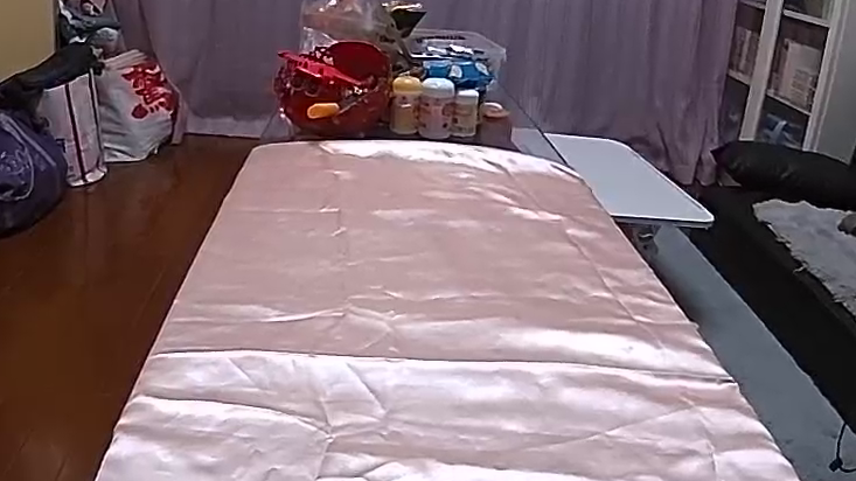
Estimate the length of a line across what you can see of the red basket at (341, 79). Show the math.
Real span ≈ 20.6 cm
Edges: (275, 89), (389, 89)
Span in the image = 389 - 275 = 114 px
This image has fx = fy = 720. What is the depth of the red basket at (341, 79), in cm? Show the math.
Depth = focal length × real span / span in the image = 720 × 20.6 / 114 = 130.1 cm
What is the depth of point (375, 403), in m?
0.57
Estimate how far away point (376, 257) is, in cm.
80.4
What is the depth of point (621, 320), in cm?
72.5
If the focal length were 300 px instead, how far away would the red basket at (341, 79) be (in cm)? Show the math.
Depth = focal length × real span / span in the image = 300 × 20.6 / 114 = 54.2 cm
